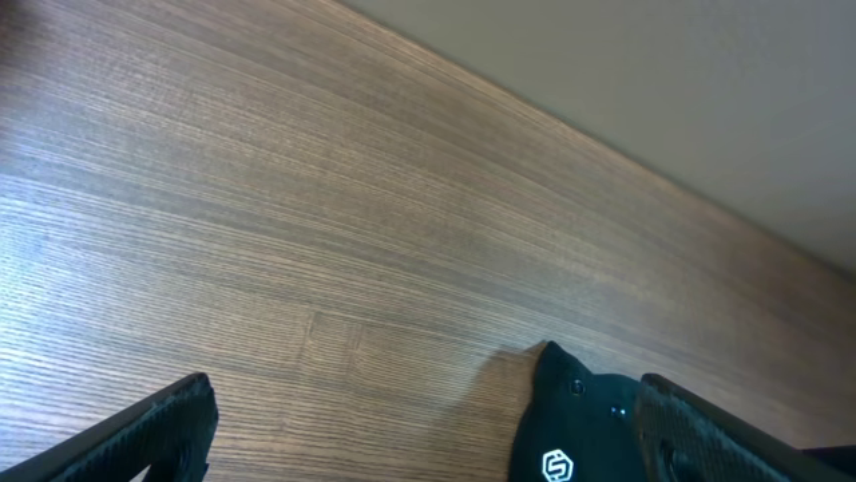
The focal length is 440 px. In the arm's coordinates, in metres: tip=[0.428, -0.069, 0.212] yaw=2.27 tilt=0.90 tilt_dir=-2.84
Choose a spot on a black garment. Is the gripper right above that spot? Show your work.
Black garment: pixel (575, 429)
Going straight down, the gripper lands at: (274, 397)
Error right in the picture ~ 0.242 m
Error up in the picture ~ -0.022 m
Picture right, in the arm's axes = (cos(yaw), sin(yaw)) = (cos(2.27), sin(2.27)) = (-0.644, 0.765)
Picture up, in the arm's axes = (-sin(yaw), cos(yaw)) = (-0.765, -0.644)
Move = error right * picture right + error up * picture up = 0.242 * (-0.644, 0.765) + (-0.022) * (-0.765, -0.644) = (-0.139, 0.199) m
New position = tip + move = (0.428, -0.069) + (-0.139, 0.199) = (0.289, 0.130) m
Length of the move = sqrt((-0.139)**2 + 0.199**2) = 0.243 m
Lined up (within 0.02 m)? 0.243 >= 0.02, so no
